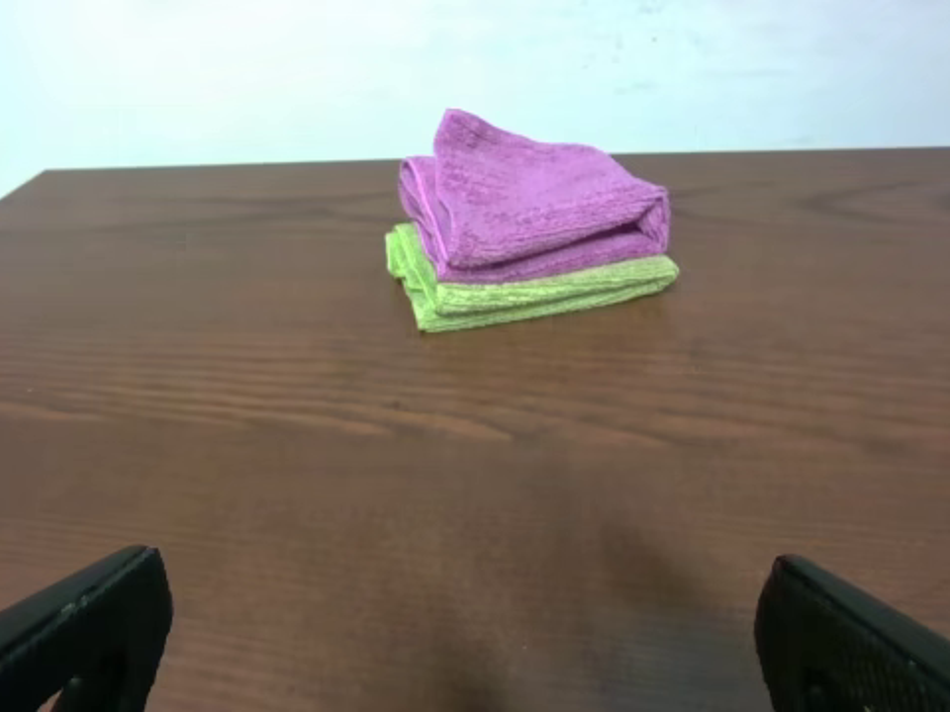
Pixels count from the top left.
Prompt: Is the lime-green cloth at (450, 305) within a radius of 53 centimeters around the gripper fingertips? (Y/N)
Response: Y

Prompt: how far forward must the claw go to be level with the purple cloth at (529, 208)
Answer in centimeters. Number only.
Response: 29.5

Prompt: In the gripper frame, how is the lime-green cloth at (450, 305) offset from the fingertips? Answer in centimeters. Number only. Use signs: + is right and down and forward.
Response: [-0.4, 6.2, 27.1]

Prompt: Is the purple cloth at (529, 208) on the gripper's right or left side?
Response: right

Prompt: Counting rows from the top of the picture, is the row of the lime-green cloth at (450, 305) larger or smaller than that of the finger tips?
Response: smaller

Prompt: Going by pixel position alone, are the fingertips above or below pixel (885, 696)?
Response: above

